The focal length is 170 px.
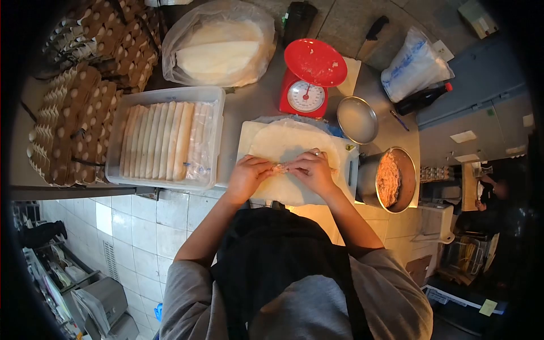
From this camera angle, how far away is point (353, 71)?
55.0 centimetres

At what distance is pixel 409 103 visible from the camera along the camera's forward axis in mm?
523

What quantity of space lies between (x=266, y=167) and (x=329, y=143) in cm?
20.9

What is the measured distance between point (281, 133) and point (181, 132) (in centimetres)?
28.3

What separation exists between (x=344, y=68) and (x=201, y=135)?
429mm

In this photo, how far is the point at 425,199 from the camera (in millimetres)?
1609

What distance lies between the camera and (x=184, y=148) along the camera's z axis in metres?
0.43

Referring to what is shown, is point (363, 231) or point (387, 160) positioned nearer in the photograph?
point (363, 231)

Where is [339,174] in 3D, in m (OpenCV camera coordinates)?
(0.197, 0.001, 0.503)

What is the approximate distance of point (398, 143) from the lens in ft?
1.86

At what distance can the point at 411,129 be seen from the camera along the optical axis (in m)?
0.59

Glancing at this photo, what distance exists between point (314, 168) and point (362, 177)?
0.736 ft

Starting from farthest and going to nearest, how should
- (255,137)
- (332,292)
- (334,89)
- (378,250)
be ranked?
1. (334,89)
2. (255,137)
3. (378,250)
4. (332,292)

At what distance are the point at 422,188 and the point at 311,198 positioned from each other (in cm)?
232.7

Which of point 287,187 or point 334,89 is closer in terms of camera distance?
point 287,187

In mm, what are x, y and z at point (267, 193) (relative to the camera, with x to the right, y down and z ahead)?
(-19, 54, 473)

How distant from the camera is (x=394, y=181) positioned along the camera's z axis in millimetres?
495

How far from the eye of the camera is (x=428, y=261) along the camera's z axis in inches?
56.45

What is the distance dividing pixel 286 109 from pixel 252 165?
0.720ft

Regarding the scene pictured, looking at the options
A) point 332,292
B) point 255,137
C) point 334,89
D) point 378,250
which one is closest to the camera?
point 332,292

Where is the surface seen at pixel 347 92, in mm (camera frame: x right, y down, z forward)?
(256, -290, 532)

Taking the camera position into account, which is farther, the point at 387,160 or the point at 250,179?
the point at 387,160

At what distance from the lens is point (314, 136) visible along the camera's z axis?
50.2 centimetres
